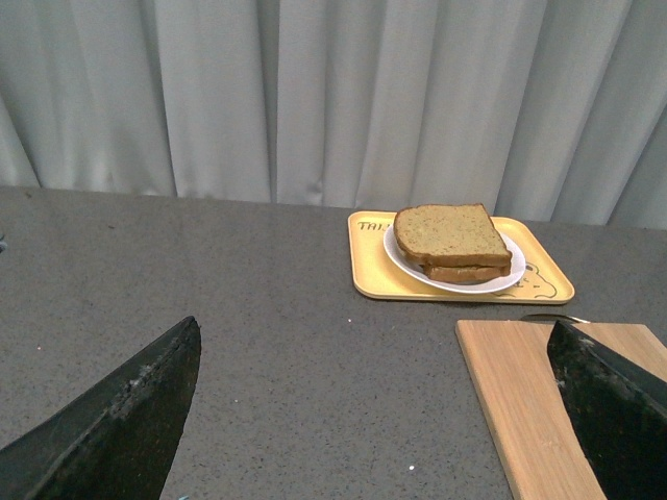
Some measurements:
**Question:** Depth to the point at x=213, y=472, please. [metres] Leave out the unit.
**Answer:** 0.338

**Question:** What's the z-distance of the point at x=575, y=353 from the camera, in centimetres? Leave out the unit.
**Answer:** 8.8

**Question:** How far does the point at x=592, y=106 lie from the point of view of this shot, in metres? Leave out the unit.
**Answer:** 0.675

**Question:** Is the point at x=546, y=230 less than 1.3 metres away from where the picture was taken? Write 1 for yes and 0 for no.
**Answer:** 1

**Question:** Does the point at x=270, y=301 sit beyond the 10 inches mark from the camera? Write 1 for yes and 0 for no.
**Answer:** 1

